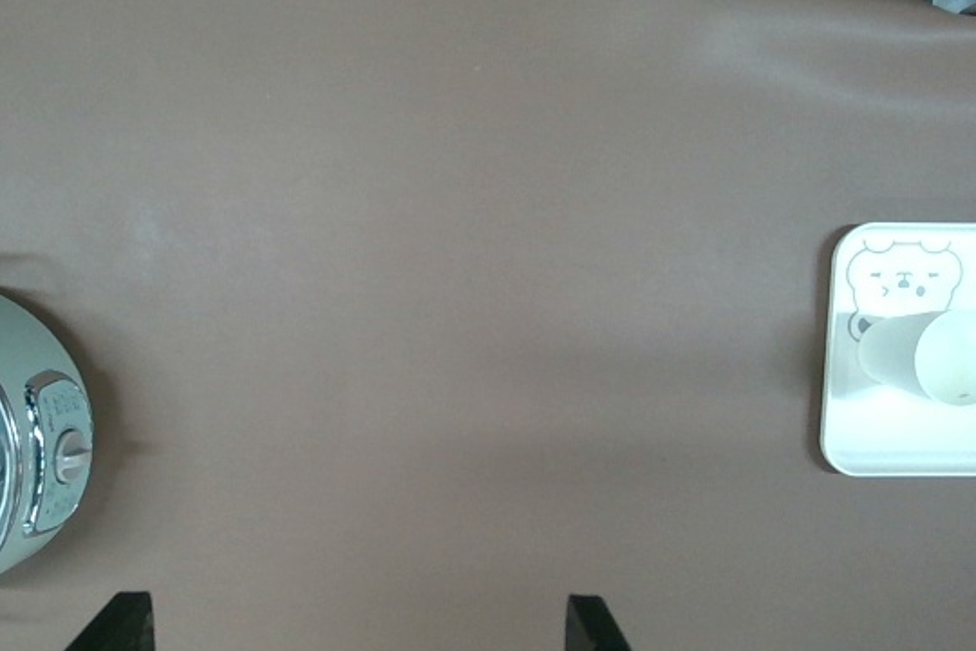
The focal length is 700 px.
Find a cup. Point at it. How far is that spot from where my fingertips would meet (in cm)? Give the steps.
Where the fingertips would meet: at (359, 632), depth: about 16.4 cm
Cup: at (922, 355), depth: about 52.2 cm
Forward = object depth - fingertip depth = 52.2 - 16.4 = 35.8 cm
Right of the fingertips: about 40.1 cm
Down from the fingertips: about -7.2 cm
Total distance = sqrt(forward^2 + right^2 + down^2) = sqrt(35.8^2 + 40.1^2 + (-7.2)^2) = 54.2 cm
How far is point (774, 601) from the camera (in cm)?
63.3
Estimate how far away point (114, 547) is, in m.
0.615
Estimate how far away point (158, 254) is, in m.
0.593
